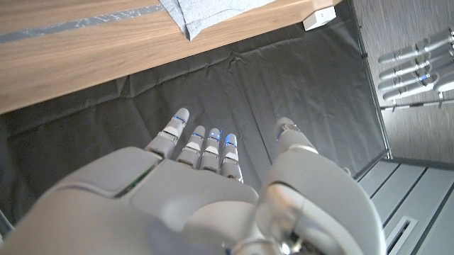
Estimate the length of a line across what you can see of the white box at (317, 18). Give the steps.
True size ≈ 16.6 cm
Edge pixels: (303, 24), (334, 12)
Apparent size = √((334 - 303)² + (24 - 12)²) = 33 px
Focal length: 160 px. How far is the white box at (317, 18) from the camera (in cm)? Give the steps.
Depth = focal length × true size / apparent size = 160 × 16.6 / 33 = 80.5 cm
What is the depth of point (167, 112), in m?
0.552
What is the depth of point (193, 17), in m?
0.344
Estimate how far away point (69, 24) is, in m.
0.238
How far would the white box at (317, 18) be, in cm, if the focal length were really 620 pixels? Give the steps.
Depth = focal length × true size / apparent size = 620 × 16.6 / 33 = 311.9 cm
